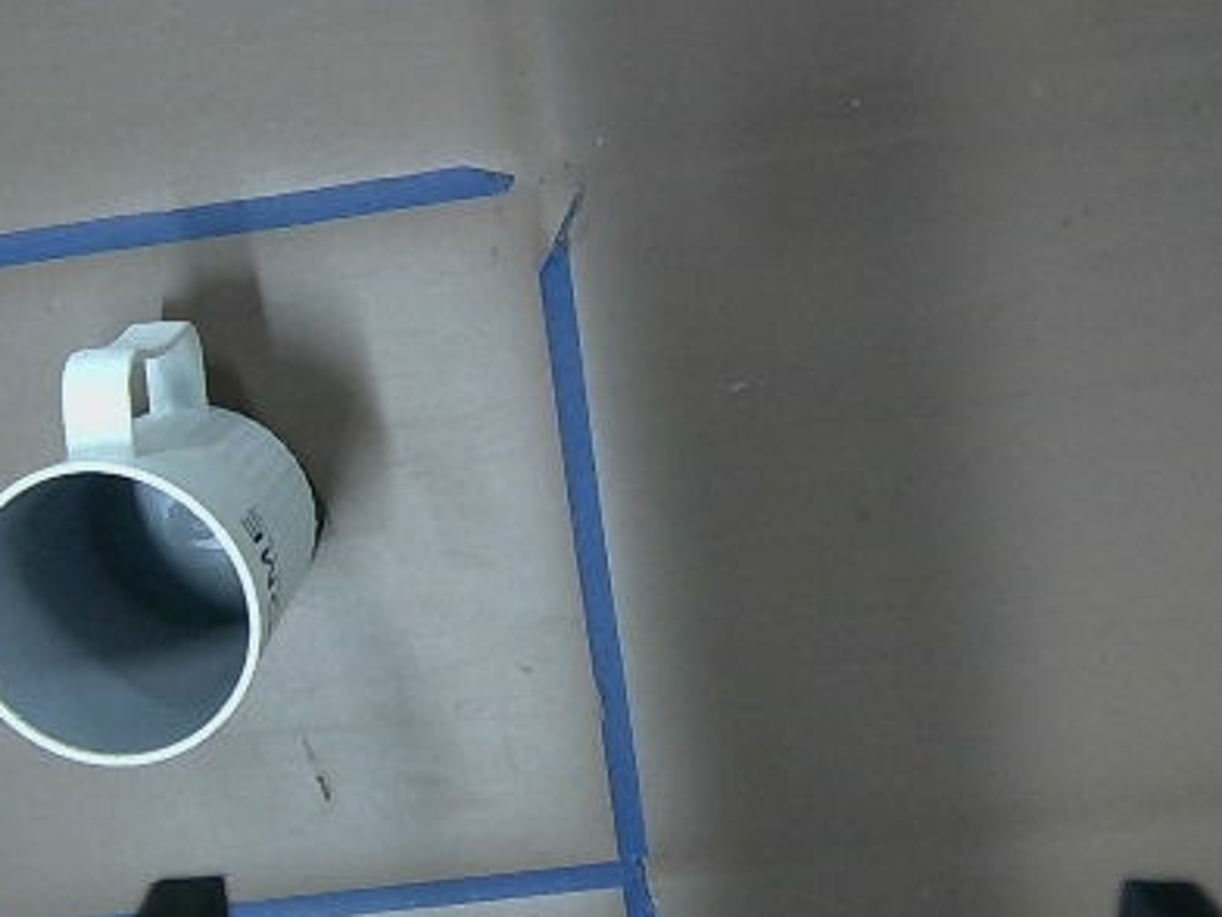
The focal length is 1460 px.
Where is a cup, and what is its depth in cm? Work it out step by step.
Location: (123, 578)
Endpoints: (32, 737), (226, 410)
Apparent span = sqrt((226 - 32)^2 + (737 - 410)^2) = 380 px
Real span: about 11.4 cm
Depth = focal length * real span / apparent span = 1460 * 11.4 / 380 = 43.8 cm
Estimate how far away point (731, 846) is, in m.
0.495
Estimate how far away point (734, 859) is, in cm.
49.6
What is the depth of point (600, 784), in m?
0.491
